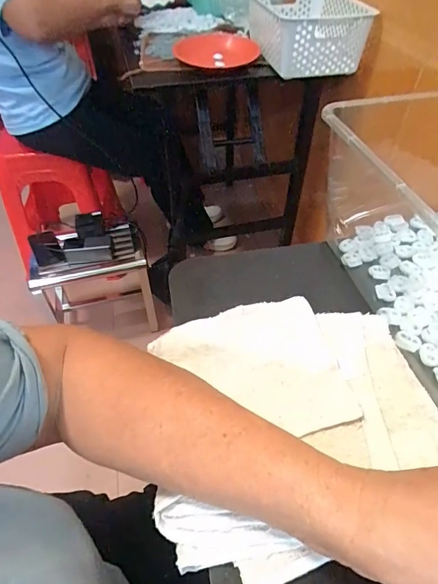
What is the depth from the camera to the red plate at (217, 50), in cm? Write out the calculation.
Opposite edges: (172, 50), (260, 50)
True span parallel to the image plane: about 20.1 cm
Span in the image = 260 - 172 = 88 px
Focal length: about 390 px
Depth = focal length * true span / span in the image = 390 * 20.1 / 88 = 89.1 cm
